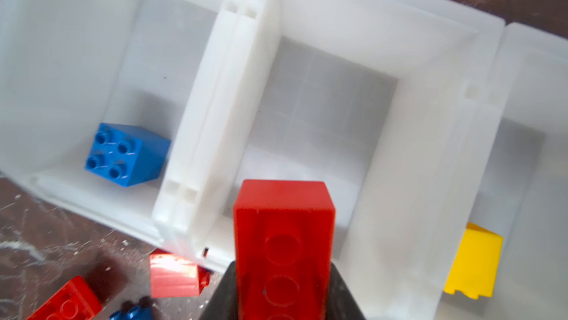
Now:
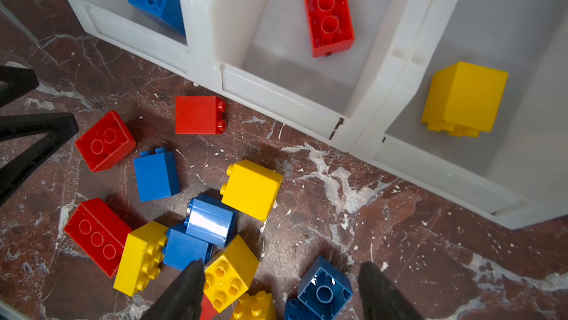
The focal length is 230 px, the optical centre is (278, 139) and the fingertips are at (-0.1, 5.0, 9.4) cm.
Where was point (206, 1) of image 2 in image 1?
[183, 221]
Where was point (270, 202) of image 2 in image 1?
out of view
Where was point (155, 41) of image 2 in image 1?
[121, 217]
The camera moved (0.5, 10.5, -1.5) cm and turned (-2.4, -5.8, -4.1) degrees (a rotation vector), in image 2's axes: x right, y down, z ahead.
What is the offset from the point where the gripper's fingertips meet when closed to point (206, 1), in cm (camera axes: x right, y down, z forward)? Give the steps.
Same point in image 1: (183, 221)
Lens distortion: small
Without the rotation = (183, 221) rotated by (2.4, 5.8, 4.1) degrees = (205, 202)
Shift in y = 202 − 1 = 201 px
Pixels from centre = 202 − 139 = 63 px
Depth = (focal length × move down − pixels from centre × move ahead) / shift = (230 × 10.5 − 63 × (-1.5)) / 201 = (2415 − (-94.5)) / 201 = 2509.5 / 201 = 12.5 cm
Right of the camera ≈ -3.9 cm
Down from the camera ≈ -7.0 cm
From the fingertips = (right, down, depth) − fingertips = (-3.9, -7.0, 12.5) − (-0.1, 5.0, 9.4) = (-3.8, -12.0, 3.1) cm
Would the fingertips close on that exact spot? no
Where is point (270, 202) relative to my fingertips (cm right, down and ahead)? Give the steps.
Same point in image 1: out of view, so can't triangulate
Depth by eye ≈ 17.9 cm
Right of the camera ≈ -0.6 cm
Down from the camera ≈ 4.6 cm
From the fingertips = (right, down, depth) − fingertips = (-0.6, 4.6, 17.9) − (-0.1, 5.0, 9.4) = (-0.5, -0.4, 8.5) cm
Would the fingertips close on that exact spot? no
